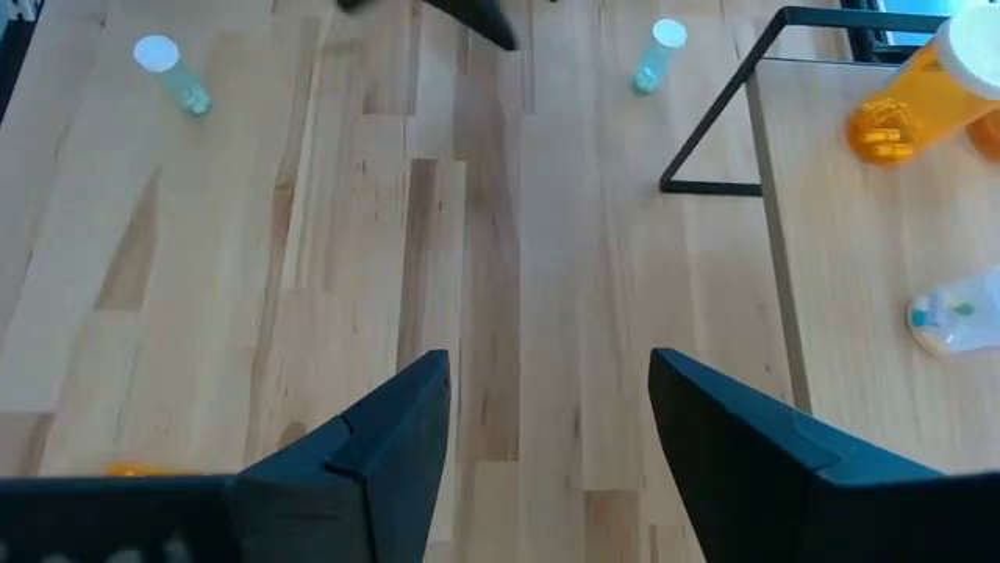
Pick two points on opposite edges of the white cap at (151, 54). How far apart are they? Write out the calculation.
Real size ≈ 2.8 cm
Edge pixels: (137, 60), (177, 46)
Apparent size = √((177 - 137)² + (60 - 46)²) = 42 px
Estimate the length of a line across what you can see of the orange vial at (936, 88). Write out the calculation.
Real size ≈ 3.8 cm
Edge pixels: (910, 60), (969, 123)
Apparent size = √((969 - 910)² + (123 - 60)²) = 86 px
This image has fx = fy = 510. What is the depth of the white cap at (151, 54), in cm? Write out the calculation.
Distance from the camera = focal length · real size / apparent size = 510 · 2.8 / 42 = 34.0 cm
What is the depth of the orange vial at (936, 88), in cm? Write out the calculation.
Distance from the camera = focal length · real size / apparent size = 510 · 3.8 / 86 = 22.5 cm
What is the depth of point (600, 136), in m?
0.423
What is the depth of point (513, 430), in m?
0.349
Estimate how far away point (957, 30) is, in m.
0.209
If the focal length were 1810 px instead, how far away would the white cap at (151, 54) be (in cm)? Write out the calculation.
Distance from the camera = focal length · real size / apparent size = 1810 · 2.8 / 42 = 120.7 cm
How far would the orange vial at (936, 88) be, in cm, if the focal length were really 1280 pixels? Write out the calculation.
Distance from the camera = focal length · real size / apparent size = 1280 · 3.8 / 86 = 56.6 cm
